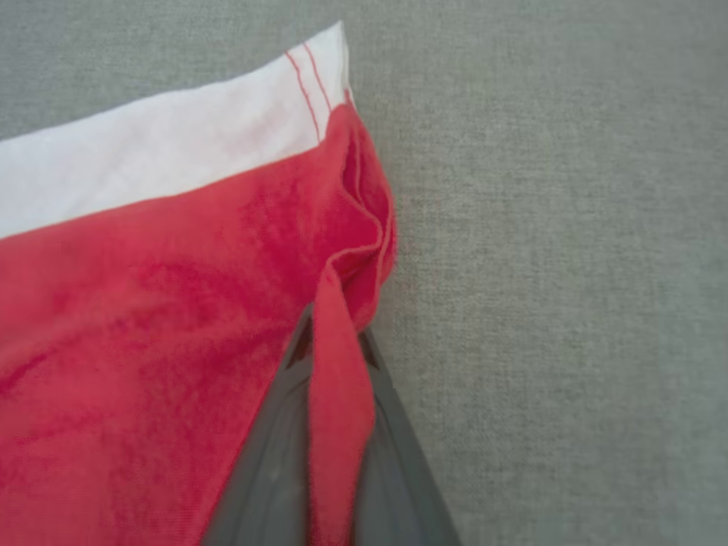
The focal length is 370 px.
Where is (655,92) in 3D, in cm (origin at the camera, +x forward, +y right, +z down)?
(11.5, 8.7, -5.4)

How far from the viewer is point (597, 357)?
0.299 ft

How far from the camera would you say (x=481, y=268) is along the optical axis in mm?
98

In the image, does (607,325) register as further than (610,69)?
No

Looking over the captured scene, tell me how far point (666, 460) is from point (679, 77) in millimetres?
110

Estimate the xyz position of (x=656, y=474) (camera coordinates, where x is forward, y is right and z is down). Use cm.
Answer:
(8.4, 6.9, 4.7)

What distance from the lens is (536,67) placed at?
11.7cm

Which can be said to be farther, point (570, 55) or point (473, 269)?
point (570, 55)

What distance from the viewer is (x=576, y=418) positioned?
0.286ft

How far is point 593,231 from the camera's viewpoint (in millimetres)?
100

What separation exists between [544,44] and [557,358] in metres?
0.096

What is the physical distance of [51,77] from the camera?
0.116 m

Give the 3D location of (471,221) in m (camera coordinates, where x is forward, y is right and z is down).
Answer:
(0.101, 0.028, -0.014)

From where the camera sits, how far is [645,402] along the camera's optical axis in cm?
8.8

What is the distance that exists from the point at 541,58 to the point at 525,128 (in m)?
0.027

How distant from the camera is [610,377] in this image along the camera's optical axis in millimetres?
90

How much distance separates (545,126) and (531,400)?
7.6 centimetres

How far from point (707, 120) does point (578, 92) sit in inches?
1.49

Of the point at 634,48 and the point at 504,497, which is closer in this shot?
the point at 504,497

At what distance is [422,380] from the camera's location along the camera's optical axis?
8.9 cm

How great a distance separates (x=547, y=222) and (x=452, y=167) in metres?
0.029
